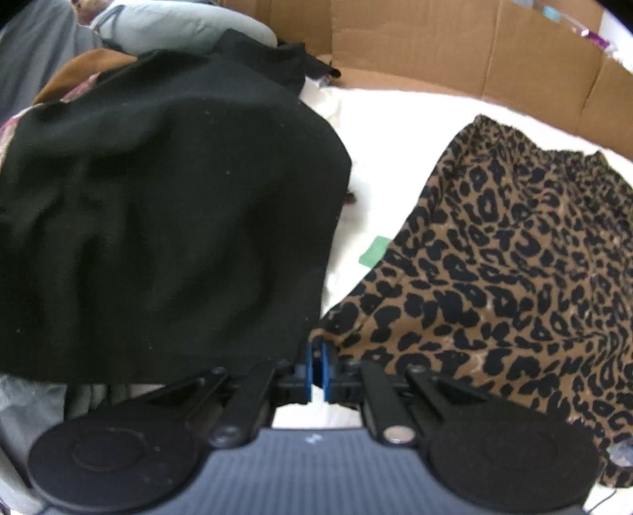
How long would a straight line from the surface at (88, 254) to the cardboard wall @ (455, 44) be? Use millimetres. No need to be exact.
Just about 629 mm.

Which is the more distant of the black garment @ (166, 222) and the surface at (325, 142)?
The surface at (325, 142) is farther.

Give me the range from the camera to the cardboard wall @ (455, 44). Use millimetres. No need to be exact.
Depth: 368 mm.

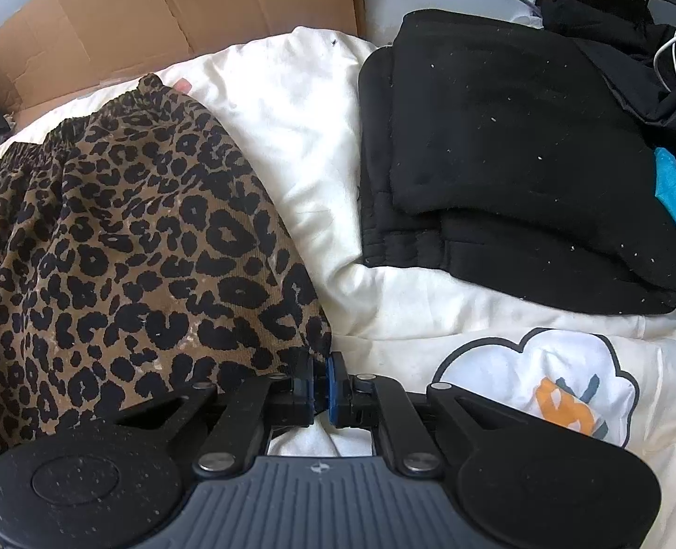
How long would a straight line from the leopard skirt @ (115, 261) to the black garment @ (513, 158) be? Use millimetres. No need to be exact.
Just about 282 mm.

Give me the range from the camera to the leopard skirt @ (115, 261). Use millimetres. No need to be exact.
Depth: 214 mm.

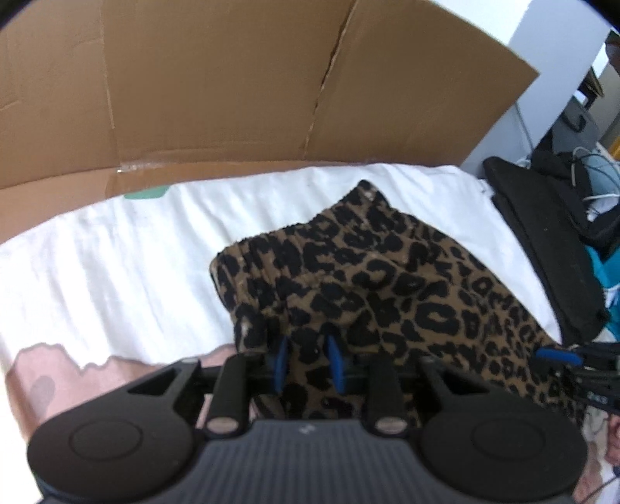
How long would a straight line from the leopard-print garment @ (388, 279) to the white bedsheet @ (116, 264) be? Use millimetres. No need to be exact.
Just about 180 mm.

Give me the range from the camera to the white bedsheet @ (116, 264). Use millimetres. No need to be exact.
Depth: 165 mm.

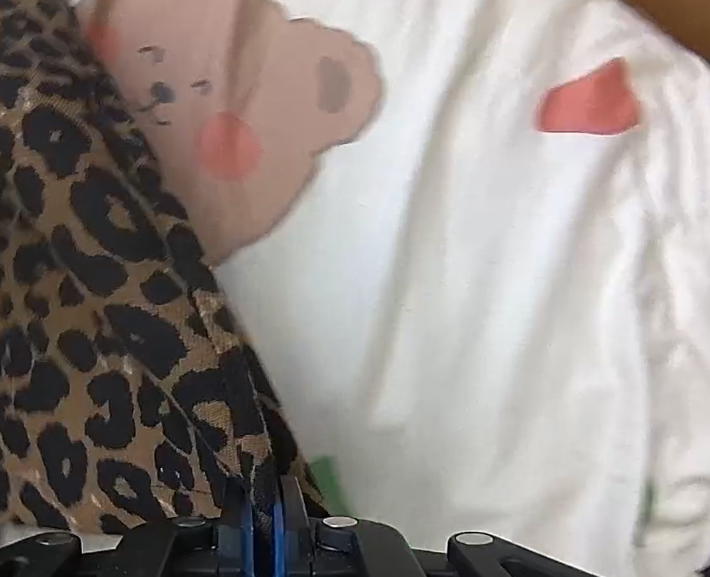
How long would a straight line from the surface at (544, 512) to the cream bedsheet @ (481, 280) be? Use millimetres. No need to be exact.
Just about 128 mm.

Give me the range from the camera to the cream bedsheet @ (481, 280). Use millimetres. No need to be exact.
Depth: 330 mm.

